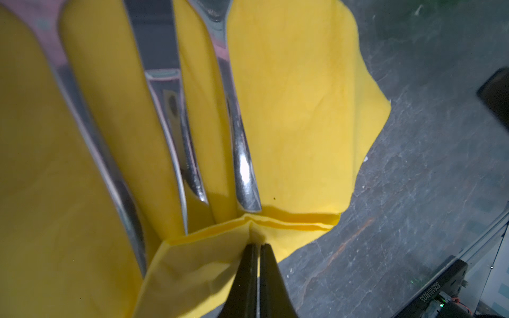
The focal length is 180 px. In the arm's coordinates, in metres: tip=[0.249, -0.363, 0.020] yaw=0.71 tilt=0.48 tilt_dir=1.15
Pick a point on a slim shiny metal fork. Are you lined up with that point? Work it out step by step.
Slim shiny metal fork: pixel (213, 10)
Where the gripper would land: (249, 247)
Offset right in the picture ≈ -0.014 m
Offset up in the picture ≈ 0.104 m
Picture right, in the arm's axes = (cos(yaw), sin(yaw)) = (cos(0.71), sin(0.71)) = (0.758, 0.652)
Picture up, in the arm's axes = (-sin(yaw), cos(yaw)) = (-0.652, 0.758)
Move = offset right · picture right + offset up · picture up = -0.014 · (0.758, 0.652) + 0.104 · (-0.652, 0.758) = (-0.078, 0.070) m
Target = tip + move = (0.249, -0.363) + (-0.078, 0.070) = (0.171, -0.293) m
Length of the move = √((-0.078)² + 0.070²) = 0.105 m
Lined up (within 0.02 m)? 0.105 ≥ 0.02, so no
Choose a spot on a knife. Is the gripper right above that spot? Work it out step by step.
Knife: pixel (151, 13)
Where the gripper would land: (249, 247)
Offset right in the picture ≈ -0.034 m
Offset up in the picture ≈ 0.100 m
Picture right, in the arm's axes = (cos(yaw), sin(yaw)) = (cos(0.71), sin(0.71)) = (0.758, 0.652)
Picture up, in the arm's axes = (-sin(yaw), cos(yaw)) = (-0.652, 0.758)
Move = offset right · picture right + offset up · picture up = -0.034 · (0.758, 0.652) + 0.100 · (-0.652, 0.758) = (-0.091, 0.054) m
Target = tip + move = (0.249, -0.363) + (-0.091, 0.054) = (0.158, -0.309) m
Length of the move = √((-0.091)² + 0.054²) = 0.106 m
Lined up (within 0.02 m)? 0.106 ≥ 0.02, so no
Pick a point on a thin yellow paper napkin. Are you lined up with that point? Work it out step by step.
Thin yellow paper napkin: pixel (315, 107)
Where the gripper would land: (249, 247)
Offset right in the picture ≈ 0.037 m
Offset up in the picture ≈ 0.071 m
Picture right, in the arm's axes = (cos(yaw), sin(yaw)) = (cos(0.71), sin(0.71)) = (0.758, 0.652)
Picture up, in the arm's axes = (-sin(yaw), cos(yaw)) = (-0.652, 0.758)
Move = offset right · picture right + offset up · picture up = 0.037 · (0.758, 0.652) + 0.071 · (-0.652, 0.758) = (-0.018, 0.078) m
Target = tip + move = (0.249, -0.363) + (-0.018, 0.078) = (0.231, -0.285) m
Length of the move = √((-0.018)² + 0.078²) = 0.080 m
Lined up (within 0.02 m)? 0.080 ≥ 0.02, so no
